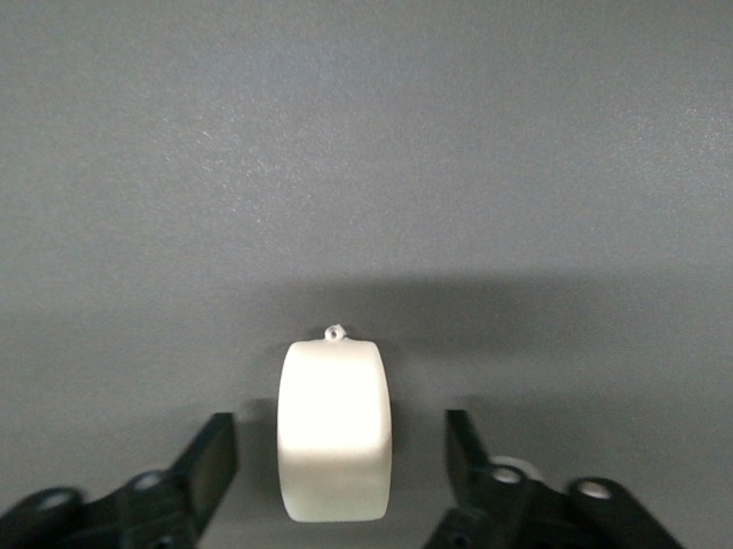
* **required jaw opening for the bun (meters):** 0.035
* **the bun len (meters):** 0.065
